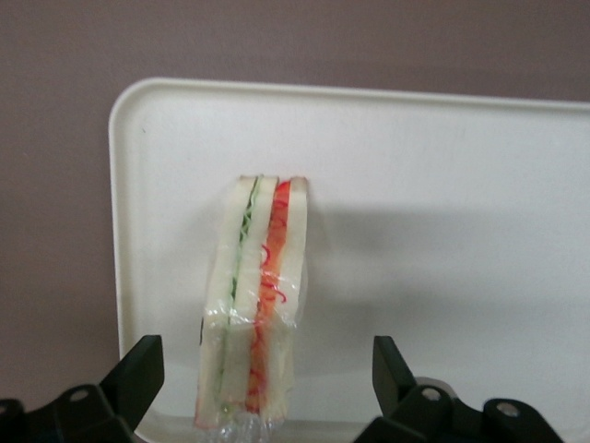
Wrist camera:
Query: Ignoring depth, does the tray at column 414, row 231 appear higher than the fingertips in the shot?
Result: yes
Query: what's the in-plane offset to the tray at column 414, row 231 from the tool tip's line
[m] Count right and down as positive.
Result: (0.094, -0.034)
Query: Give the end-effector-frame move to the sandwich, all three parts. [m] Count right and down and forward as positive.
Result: (-0.010, -0.014, 0.021)
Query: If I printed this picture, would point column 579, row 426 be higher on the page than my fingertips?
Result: no
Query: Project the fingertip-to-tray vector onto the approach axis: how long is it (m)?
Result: 0.093
